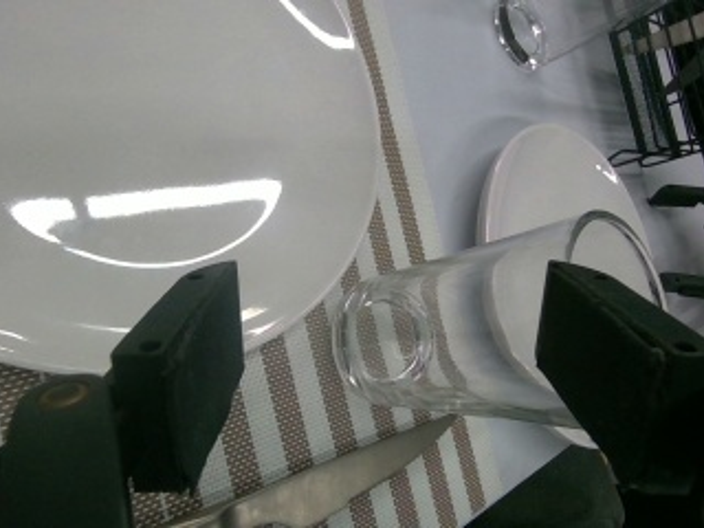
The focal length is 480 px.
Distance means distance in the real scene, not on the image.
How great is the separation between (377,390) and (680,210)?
458mm

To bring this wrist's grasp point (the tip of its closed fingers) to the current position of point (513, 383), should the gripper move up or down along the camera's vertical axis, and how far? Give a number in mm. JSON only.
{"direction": "down", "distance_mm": 26}

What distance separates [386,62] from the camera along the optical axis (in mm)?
259

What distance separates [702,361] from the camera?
0.07m

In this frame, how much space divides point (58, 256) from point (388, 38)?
0.20 metres

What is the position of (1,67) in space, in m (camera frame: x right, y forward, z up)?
(-0.111, 0.148, 0.063)

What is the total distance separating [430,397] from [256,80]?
14.8 centimetres

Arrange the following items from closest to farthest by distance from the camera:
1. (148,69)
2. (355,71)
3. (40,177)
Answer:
1. (40,177)
2. (148,69)
3. (355,71)

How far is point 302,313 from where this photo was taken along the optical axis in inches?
7.03

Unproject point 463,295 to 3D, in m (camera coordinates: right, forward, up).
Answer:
(0.034, 0.145, -0.010)

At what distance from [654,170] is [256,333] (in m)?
0.46

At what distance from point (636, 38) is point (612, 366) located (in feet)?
1.38

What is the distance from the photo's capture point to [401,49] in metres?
0.27

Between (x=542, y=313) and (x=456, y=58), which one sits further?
(x=456, y=58)

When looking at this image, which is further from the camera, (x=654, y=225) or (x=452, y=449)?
(x=654, y=225)

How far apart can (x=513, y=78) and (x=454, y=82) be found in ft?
0.23

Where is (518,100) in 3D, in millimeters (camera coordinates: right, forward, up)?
(116, 335, 115)

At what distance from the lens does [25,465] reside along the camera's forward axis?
0.166 ft

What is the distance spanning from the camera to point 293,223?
19.7 cm

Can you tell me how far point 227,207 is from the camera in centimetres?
18.6

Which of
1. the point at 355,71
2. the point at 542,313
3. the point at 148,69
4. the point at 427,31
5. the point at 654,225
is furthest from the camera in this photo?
the point at 654,225

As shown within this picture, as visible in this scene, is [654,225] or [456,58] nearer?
[456,58]

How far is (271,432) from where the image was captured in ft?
0.60

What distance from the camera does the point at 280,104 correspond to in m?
0.21

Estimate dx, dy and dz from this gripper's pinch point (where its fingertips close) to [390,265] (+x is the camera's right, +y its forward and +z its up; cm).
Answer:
(1.1, 12.1, 0.7)

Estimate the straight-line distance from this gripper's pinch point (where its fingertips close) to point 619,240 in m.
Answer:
0.09

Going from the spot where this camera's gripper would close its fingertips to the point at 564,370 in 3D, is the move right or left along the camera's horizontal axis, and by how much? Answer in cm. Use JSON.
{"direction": "right", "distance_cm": 3.3}
